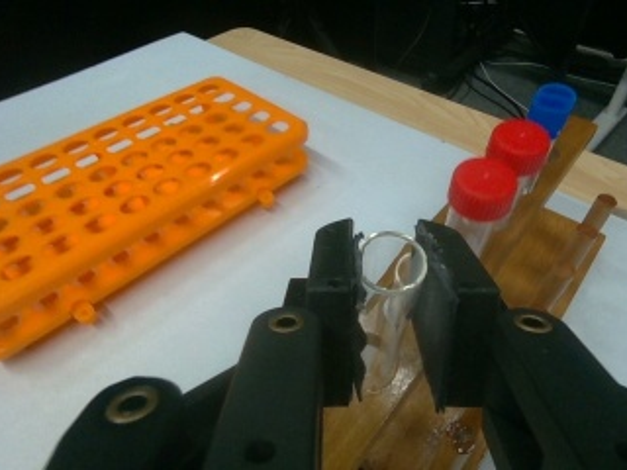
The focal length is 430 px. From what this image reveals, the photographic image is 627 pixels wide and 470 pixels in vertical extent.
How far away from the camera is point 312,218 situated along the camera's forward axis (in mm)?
314

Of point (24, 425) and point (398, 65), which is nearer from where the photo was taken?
point (24, 425)

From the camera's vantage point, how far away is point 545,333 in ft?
0.21

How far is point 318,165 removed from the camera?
0.36m

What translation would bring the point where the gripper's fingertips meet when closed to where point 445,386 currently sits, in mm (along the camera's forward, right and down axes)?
(-34, 8, 22)

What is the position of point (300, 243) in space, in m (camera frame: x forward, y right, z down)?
(0.298, -0.008, 0.006)

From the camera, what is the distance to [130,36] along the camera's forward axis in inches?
43.95

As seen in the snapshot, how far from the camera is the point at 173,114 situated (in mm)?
336

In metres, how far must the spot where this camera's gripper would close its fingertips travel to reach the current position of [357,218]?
0.20

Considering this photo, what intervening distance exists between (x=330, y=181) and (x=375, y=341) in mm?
258

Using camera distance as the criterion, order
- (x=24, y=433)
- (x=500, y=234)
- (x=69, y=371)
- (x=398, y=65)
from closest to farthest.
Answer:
(x=500, y=234) < (x=24, y=433) < (x=69, y=371) < (x=398, y=65)

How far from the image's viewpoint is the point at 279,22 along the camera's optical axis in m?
1.52

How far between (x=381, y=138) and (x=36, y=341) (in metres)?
0.29

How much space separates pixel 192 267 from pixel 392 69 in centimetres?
148.8

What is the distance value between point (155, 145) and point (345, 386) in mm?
277

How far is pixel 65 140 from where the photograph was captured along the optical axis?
1.041ft

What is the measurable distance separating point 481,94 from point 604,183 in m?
1.42

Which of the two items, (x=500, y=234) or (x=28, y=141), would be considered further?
(x=28, y=141)

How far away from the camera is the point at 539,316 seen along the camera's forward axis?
70 millimetres

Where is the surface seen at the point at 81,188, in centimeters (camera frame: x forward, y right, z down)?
(28.4, -14.9, -3.0)

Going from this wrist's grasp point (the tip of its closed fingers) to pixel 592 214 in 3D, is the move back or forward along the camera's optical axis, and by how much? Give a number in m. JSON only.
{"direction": "forward", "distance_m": 0.098}

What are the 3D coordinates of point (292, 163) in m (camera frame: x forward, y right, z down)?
(0.328, -0.015, -0.055)

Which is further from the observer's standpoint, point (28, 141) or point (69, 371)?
point (28, 141)

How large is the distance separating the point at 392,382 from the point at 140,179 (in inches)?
8.89

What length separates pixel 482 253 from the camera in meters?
0.17

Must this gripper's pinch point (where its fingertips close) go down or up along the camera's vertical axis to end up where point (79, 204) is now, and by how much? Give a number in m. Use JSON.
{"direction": "up", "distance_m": 0.025}

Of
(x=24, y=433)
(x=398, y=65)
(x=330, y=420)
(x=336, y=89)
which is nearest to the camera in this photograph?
(x=330, y=420)
